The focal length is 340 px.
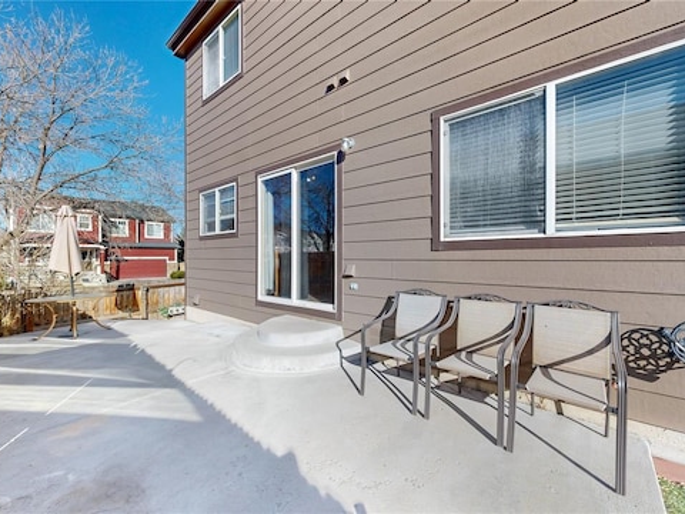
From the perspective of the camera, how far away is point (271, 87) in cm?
561

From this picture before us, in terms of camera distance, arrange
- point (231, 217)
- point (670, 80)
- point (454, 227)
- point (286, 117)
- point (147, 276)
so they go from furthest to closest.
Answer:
point (147, 276) → point (231, 217) → point (286, 117) → point (454, 227) → point (670, 80)

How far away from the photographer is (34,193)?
30.1 feet

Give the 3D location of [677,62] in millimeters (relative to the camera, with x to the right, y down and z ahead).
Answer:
(2218, -1287, 2111)

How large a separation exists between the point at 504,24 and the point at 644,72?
3.89 feet

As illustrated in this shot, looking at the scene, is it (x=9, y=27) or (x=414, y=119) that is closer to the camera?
(x=414, y=119)

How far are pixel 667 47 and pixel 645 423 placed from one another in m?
2.53

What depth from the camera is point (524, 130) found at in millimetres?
2818

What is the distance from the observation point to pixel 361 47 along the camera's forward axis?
164 inches

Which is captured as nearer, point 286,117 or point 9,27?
point 286,117

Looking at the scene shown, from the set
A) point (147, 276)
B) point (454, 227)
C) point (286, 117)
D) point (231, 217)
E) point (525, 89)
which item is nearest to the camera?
point (525, 89)

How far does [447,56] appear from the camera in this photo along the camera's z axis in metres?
3.28

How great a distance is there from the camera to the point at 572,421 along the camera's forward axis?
2.44 meters

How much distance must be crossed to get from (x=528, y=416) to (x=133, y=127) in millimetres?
12125

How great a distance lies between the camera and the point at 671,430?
2105 millimetres

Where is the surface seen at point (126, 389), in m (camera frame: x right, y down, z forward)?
(-2.05, 1.27, 3.46)

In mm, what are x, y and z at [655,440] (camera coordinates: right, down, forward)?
(2113, 1233, 2158)

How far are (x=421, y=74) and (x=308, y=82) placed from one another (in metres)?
2.02

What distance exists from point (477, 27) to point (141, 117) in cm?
1048

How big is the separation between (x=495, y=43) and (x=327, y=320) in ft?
11.7

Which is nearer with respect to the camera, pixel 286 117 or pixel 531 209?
pixel 531 209

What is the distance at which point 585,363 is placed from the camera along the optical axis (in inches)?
89.0

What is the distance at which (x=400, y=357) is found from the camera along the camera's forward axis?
2.89m
